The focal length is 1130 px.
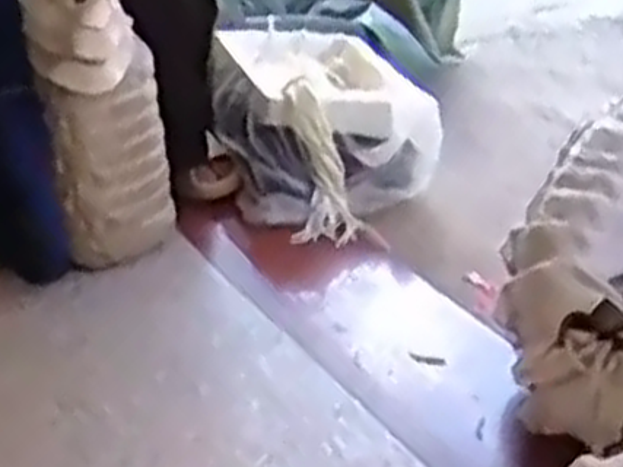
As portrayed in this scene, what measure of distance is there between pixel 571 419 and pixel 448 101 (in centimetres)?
102.8

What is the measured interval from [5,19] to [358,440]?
0.692 meters

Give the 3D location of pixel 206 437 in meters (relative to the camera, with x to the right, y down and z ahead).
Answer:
(-0.118, 0.229, 1.281)

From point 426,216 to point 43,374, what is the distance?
0.626 meters

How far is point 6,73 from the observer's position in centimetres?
148.1

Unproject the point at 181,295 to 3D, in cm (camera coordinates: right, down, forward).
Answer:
(-17.3, 8.2, 151.4)

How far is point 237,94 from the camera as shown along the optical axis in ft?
5.818

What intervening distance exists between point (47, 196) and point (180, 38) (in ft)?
1.081

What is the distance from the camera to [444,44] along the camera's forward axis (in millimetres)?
2268

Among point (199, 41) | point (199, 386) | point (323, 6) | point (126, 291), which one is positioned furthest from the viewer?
point (323, 6)

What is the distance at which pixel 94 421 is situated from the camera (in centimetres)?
128.7

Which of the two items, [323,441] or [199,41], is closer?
[323,441]

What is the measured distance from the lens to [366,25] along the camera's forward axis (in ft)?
6.760

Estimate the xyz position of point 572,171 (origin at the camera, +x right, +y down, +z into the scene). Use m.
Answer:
(0.271, -0.064, 1.165)

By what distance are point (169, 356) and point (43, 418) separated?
0.176m

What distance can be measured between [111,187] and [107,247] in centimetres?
8.6

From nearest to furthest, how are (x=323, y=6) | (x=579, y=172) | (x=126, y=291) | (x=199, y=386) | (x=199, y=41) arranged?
(x=579, y=172)
(x=199, y=386)
(x=126, y=291)
(x=199, y=41)
(x=323, y=6)

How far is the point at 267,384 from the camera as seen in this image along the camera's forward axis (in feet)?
4.426

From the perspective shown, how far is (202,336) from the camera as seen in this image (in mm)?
1446

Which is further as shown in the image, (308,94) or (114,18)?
(308,94)

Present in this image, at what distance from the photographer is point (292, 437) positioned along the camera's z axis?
4.139ft

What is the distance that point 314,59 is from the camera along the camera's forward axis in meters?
2.022

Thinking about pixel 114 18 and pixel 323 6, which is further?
pixel 323 6
